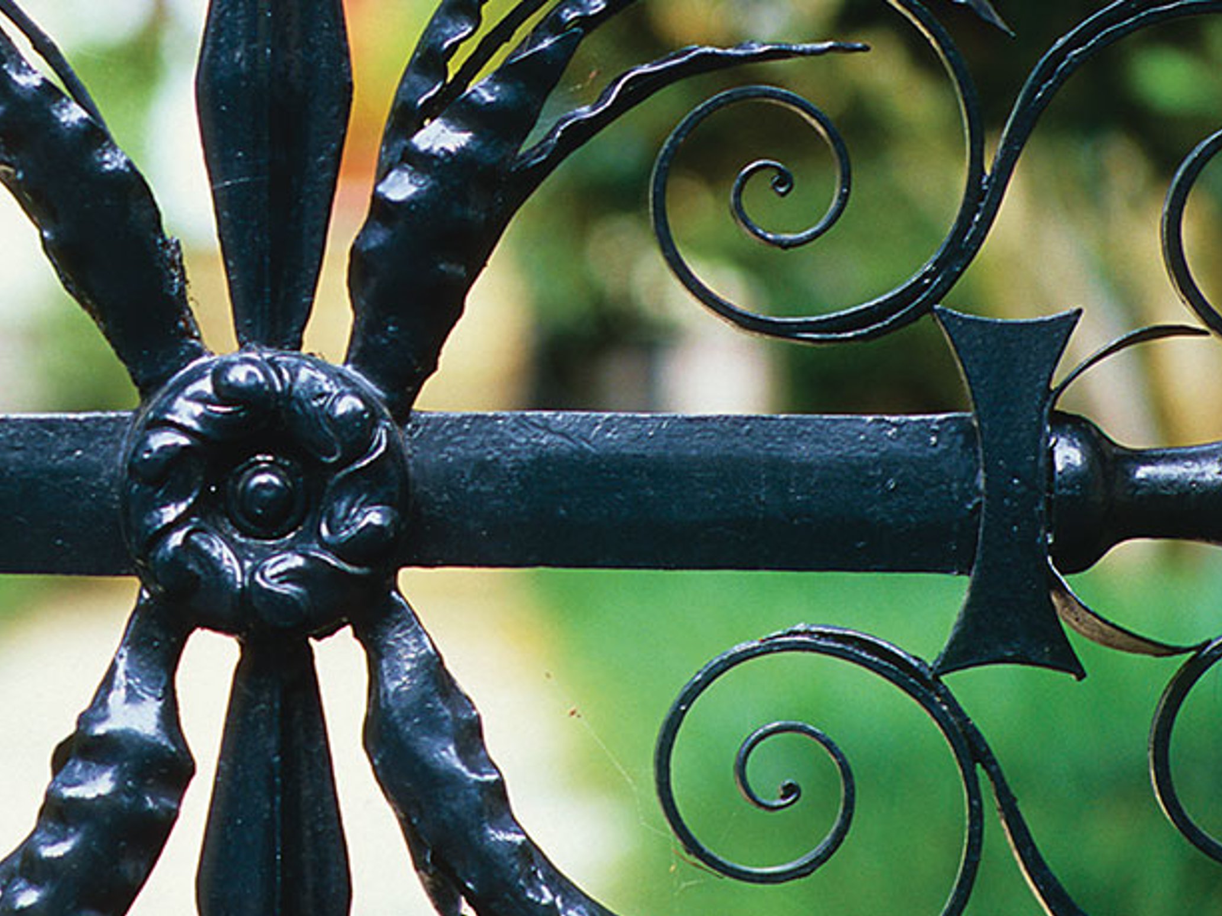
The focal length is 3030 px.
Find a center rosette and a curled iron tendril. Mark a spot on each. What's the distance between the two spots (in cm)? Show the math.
Center rosette: at (266, 492), depth: about 101.6 cm
Curled iron tendril: at (741, 192), depth: about 106.9 cm
Offset across the image: about 19.8 cm
Depth offset = 106.9 - 101.6 = 5.3 cm
Straight-line distance = sqrt(offset across the image^2 + depth offset^2) = sqrt(19.8^2 + 5.3^2) = 20.5 cm
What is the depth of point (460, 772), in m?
1.01
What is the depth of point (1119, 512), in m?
1.05
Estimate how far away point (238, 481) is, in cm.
102.4
